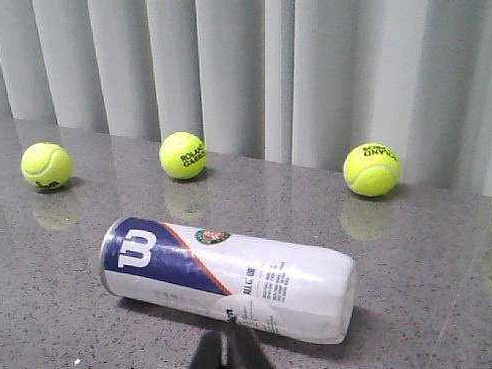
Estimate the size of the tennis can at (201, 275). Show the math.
Actual span: about 21.0 cm
Edges: (101, 259), (353, 300)
Apparent span = sqrt((353 - 101)^2 + (300 - 259)^2) = 255 px
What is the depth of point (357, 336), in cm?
40.1
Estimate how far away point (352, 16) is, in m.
0.65
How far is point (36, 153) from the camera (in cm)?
69.1
